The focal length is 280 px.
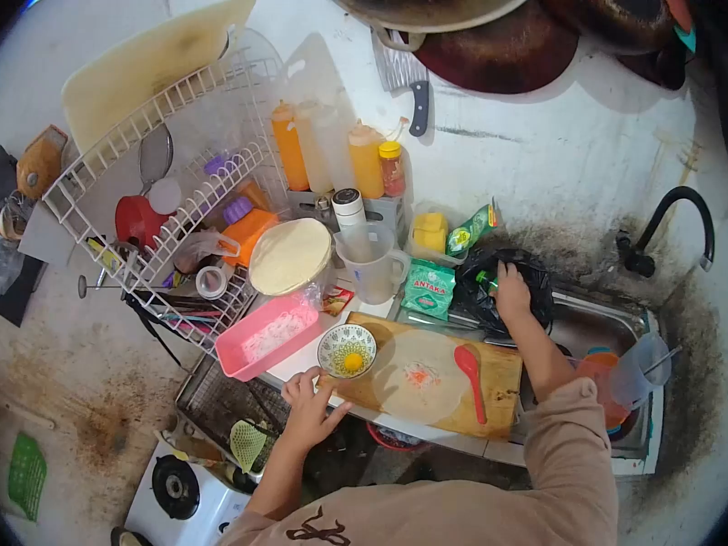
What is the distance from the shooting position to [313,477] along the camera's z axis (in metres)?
1.133

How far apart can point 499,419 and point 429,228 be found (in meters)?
0.421

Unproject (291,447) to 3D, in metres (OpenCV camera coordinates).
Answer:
(-0.106, 0.256, 0.343)

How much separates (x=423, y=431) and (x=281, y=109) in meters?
0.725

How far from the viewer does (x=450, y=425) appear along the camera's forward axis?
0.449 meters

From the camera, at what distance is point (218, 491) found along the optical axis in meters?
0.512

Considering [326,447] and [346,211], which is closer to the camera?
[346,211]

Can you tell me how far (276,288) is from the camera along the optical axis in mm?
569

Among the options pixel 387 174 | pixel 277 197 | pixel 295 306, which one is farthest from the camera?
pixel 277 197

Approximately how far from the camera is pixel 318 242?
1.941 feet

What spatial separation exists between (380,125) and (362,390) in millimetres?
537

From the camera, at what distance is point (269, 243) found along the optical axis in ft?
2.092

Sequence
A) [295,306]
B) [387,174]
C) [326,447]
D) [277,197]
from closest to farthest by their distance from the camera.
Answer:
[387,174], [295,306], [277,197], [326,447]

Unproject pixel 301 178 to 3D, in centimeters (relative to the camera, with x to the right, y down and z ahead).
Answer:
(-15.3, -23.4, 65.2)

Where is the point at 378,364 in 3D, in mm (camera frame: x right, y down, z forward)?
(29, 183, 542)

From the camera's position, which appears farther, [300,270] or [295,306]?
[295,306]

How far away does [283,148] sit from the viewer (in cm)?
59.8

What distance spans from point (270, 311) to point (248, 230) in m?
0.243

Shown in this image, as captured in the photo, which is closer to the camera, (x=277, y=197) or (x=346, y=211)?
(x=346, y=211)

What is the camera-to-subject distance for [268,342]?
24.50 inches

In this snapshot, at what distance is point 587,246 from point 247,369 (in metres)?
0.842

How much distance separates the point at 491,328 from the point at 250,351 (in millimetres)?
569

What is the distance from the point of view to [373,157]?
1.799 feet
